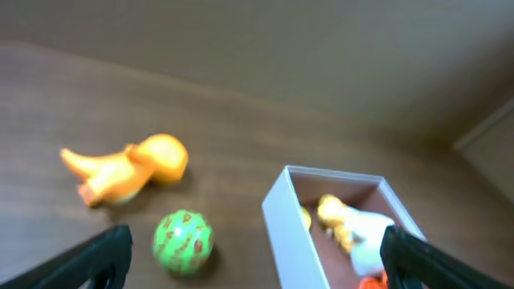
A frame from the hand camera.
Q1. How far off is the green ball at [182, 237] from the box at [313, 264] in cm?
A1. 14.1

